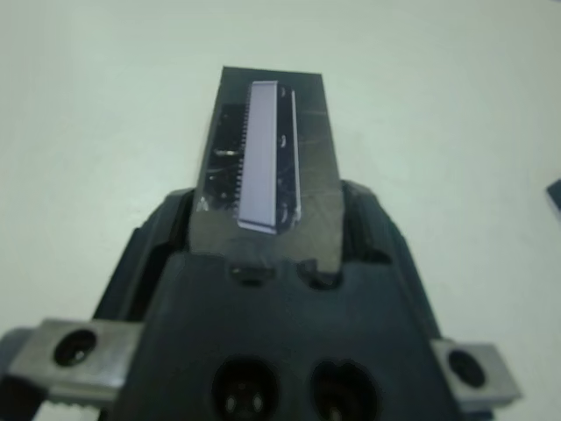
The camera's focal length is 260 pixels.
the surface at (132, 32) distance from lens: 7.4 in
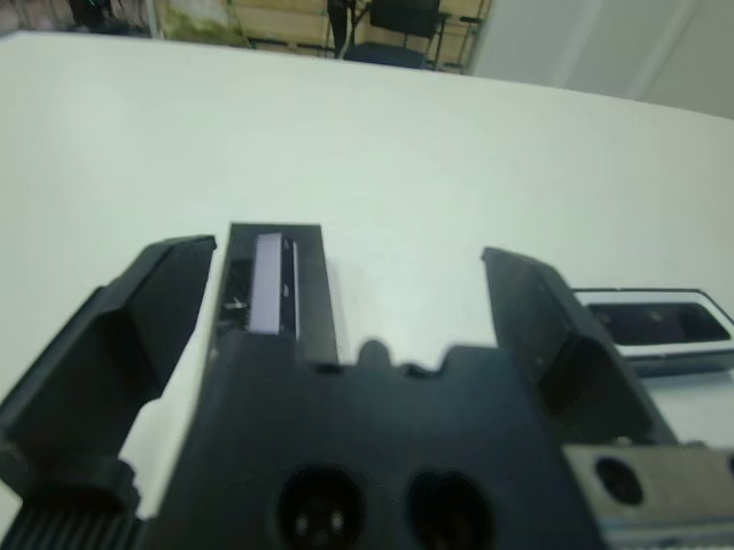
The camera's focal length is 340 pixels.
the surface at (317, 67) distance from lens: 21.2 in
